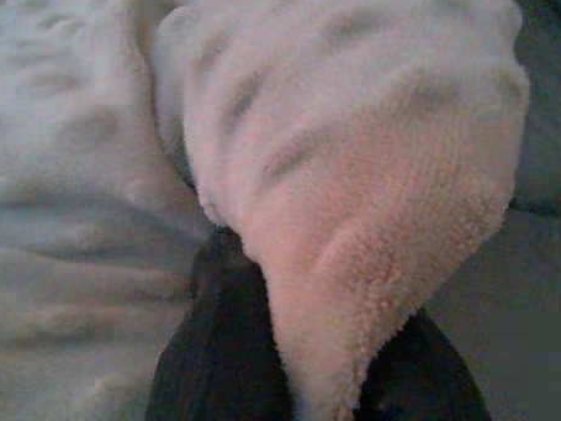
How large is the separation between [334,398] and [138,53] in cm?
8.8

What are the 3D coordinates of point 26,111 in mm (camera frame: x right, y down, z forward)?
(-57, -22, 108)

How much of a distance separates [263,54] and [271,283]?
43mm

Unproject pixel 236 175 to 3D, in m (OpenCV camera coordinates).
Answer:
(-0.007, -0.006, 0.080)

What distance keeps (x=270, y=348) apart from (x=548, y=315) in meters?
0.246

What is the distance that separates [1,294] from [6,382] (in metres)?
0.018

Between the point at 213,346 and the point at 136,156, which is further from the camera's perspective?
the point at 136,156

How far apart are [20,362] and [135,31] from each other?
3.05 inches

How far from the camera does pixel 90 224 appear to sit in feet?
0.320

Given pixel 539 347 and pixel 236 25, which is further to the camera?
pixel 539 347

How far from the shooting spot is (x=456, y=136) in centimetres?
6.4

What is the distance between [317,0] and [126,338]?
0.071 m

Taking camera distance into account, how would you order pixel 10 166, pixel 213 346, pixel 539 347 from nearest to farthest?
1. pixel 213 346
2. pixel 10 166
3. pixel 539 347

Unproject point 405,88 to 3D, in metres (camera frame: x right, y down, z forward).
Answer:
(0.016, -0.016, 0.066)

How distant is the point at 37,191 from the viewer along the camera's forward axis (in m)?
0.097

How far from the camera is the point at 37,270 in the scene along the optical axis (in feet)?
0.297

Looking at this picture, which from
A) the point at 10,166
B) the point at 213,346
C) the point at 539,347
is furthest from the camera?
the point at 539,347

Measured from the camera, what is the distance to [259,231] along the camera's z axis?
0.070 metres

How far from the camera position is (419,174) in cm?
6.1

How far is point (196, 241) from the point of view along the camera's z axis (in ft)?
0.327

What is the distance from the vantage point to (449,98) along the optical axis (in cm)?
6.6

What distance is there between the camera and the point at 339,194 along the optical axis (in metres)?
0.063

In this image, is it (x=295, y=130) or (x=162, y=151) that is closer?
(x=295, y=130)
